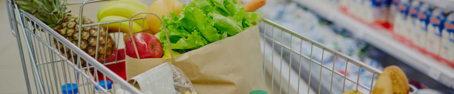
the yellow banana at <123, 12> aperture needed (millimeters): 37
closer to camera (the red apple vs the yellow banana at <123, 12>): red apple
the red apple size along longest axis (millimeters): 73
